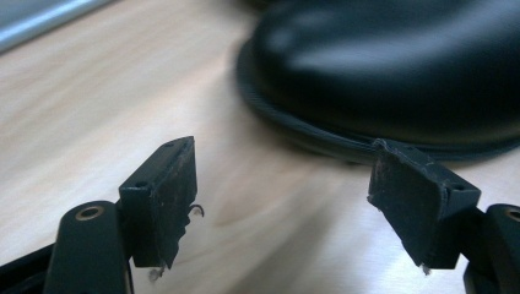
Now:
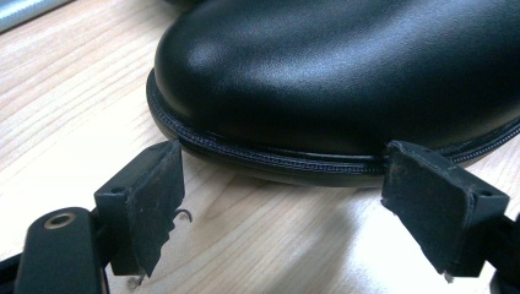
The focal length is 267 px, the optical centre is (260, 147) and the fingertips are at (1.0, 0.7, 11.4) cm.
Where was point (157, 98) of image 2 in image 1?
[244, 73]
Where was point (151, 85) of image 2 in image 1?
[242, 63]
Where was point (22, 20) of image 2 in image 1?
[96, 5]
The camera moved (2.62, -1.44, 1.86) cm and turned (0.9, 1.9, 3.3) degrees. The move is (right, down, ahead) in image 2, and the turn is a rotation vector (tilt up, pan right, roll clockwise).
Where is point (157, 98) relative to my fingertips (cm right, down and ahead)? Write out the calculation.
Same point in image 1: (244, 73)
Lens distortion: small
Corrected for the turn = (244, 73) rotated by (-0.9, -1.9, -3.3) degrees = (231, 79)
Shift in x = 231 - 157 = 74 px
Pixels from centre = 231 - 260 = -29 px
Depth = (focal length × move right - pixels from centre × move ahead) / shift = (267 × 2.62 - (-29) × 1.86) / 74 = (699.54 - (-53.94)) / 74 = 753.48 / 74 = 10.2 cm
Right of the camera = (x - centre x) × depth / focal length = (157 - 260) × 10.2 / 267 = -3.9 cm
Down from the camera = (y - centre y) × depth / focal length = (98 - 147) × 10.2 / 267 = -1.9 cm
Offset = (right, down, depth) - fingertips = (-3.9, -1.9, 10.2) - (1.0, 0.7, 11.4) = (-4.9, -2.6, -1.2) cm
Between the fingers? no
